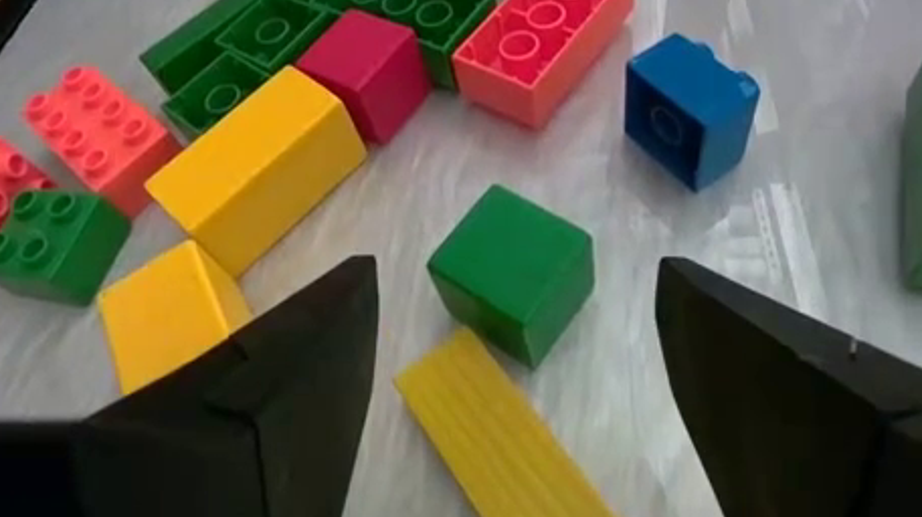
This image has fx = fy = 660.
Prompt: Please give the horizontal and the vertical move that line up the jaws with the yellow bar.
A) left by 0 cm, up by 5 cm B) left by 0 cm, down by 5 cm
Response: B

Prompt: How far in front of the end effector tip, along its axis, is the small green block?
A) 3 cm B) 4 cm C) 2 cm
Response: B

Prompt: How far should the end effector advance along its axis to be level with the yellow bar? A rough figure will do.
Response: 3 cm

